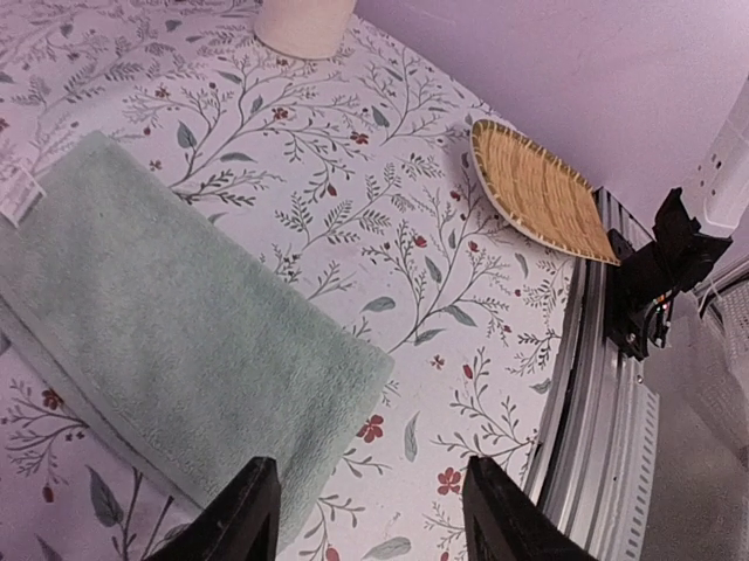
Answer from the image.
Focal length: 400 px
**Question:** how far do I still have to push forward to be even with the woven bamboo tray at pixel (534, 189)
1. 55.1cm
2. 36.4cm
3. 24.0cm
4. 83.6cm
**Answer:** 2

**Question:** fingertips to the green towel at pixel (196, 362) under 6cm?
1. Yes
2. No
**Answer:** 2

**Question:** Looking at the gripper, is the woven bamboo tray at pixel (534, 189) off to its left or its right?
1. right
2. left
**Answer:** 1

